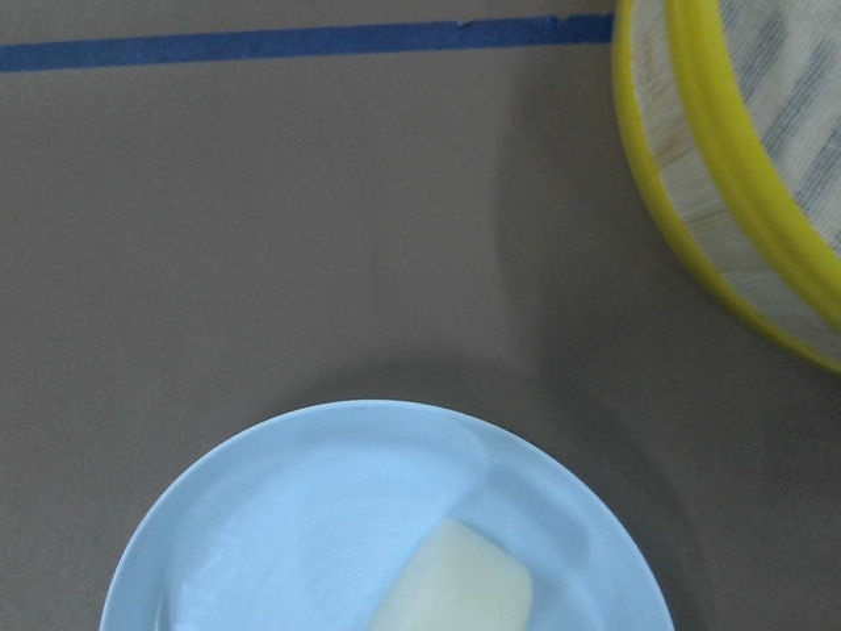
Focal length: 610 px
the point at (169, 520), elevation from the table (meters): 0.018
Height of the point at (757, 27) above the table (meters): 0.025
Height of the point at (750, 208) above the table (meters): 0.056
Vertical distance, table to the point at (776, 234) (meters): 0.058
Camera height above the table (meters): 0.204
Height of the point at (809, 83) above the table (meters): 0.024
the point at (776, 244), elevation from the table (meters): 0.056
